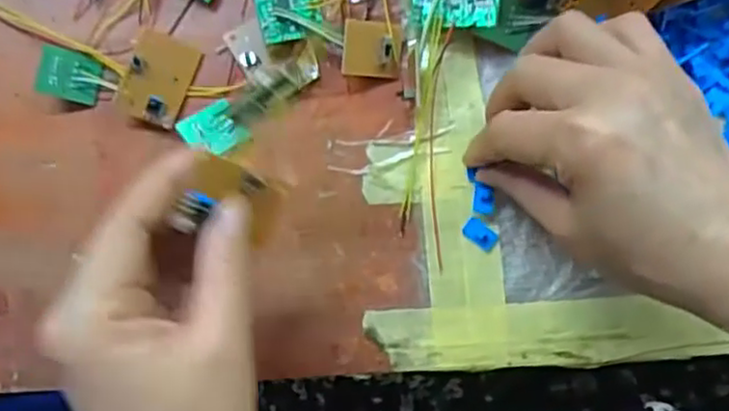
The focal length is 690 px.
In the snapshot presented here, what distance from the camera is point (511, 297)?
12.55 inches

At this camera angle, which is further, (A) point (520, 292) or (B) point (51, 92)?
(B) point (51, 92)

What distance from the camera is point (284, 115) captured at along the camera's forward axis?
0.343 meters

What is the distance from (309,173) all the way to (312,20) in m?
0.075

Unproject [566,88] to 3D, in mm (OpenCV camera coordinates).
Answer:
(78, -45, 266)

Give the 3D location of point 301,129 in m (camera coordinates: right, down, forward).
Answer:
(-0.031, -0.037, 0.341)

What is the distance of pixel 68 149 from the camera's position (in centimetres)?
35.9

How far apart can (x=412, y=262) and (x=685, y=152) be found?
0.131 m

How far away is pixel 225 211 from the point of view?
259 mm

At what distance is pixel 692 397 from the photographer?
0.356 metres

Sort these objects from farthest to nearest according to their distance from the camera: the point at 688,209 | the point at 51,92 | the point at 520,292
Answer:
the point at 51,92 > the point at 520,292 > the point at 688,209

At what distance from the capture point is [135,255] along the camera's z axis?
0.780ft

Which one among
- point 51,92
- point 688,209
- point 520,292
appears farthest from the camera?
point 51,92

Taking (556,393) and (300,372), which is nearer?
(300,372)

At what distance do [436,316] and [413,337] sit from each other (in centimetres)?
1.4

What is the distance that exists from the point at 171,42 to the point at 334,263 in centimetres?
14.1

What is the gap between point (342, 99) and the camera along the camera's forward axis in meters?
0.345

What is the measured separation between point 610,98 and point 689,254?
0.061m

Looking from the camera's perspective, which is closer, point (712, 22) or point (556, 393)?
point (712, 22)

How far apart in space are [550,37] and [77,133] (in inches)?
9.44

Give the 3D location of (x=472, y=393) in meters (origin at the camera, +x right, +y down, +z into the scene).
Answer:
(0.056, 0.097, 0.356)

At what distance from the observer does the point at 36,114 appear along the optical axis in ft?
1.184

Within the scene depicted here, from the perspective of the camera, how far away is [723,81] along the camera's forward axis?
321 millimetres
